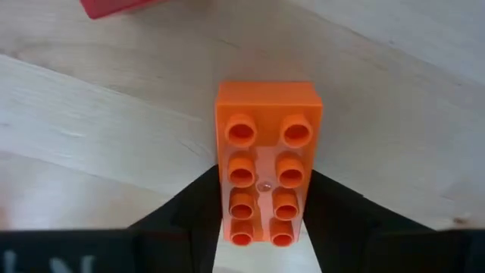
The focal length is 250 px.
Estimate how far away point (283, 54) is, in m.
0.080
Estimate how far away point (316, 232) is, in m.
0.095
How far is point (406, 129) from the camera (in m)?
0.093
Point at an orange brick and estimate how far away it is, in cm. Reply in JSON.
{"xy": [267, 158], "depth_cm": 8.2}
